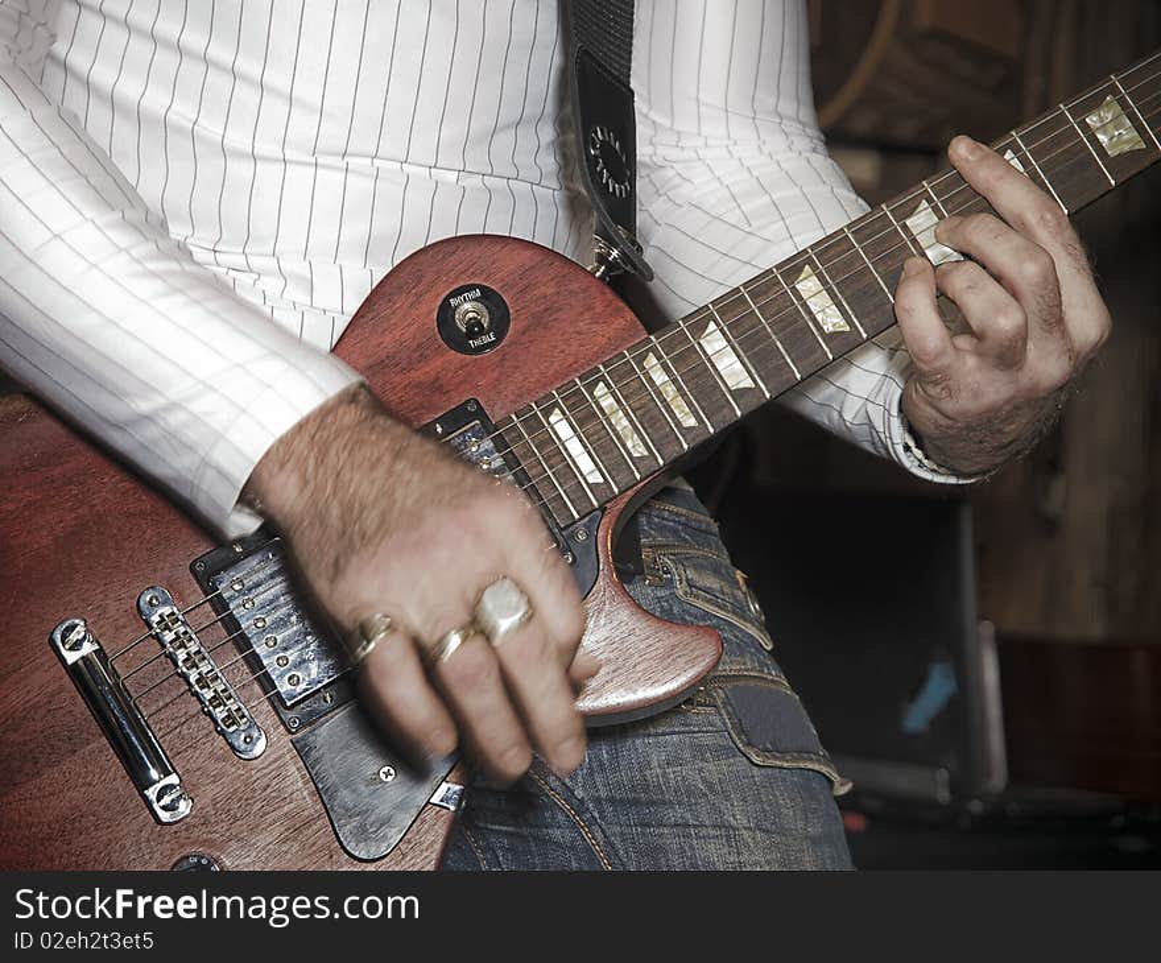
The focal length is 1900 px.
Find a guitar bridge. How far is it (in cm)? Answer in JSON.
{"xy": [201, 673], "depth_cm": 83.0}
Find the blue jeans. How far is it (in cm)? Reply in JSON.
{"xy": [678, 755], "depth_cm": 92.9}
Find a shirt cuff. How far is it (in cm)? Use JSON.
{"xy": [263, 430], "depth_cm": 77.9}
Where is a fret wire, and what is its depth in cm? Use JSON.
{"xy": [566, 454], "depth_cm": 86.8}
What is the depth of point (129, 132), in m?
0.936
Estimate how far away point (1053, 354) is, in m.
0.925
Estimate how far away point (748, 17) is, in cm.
106.3
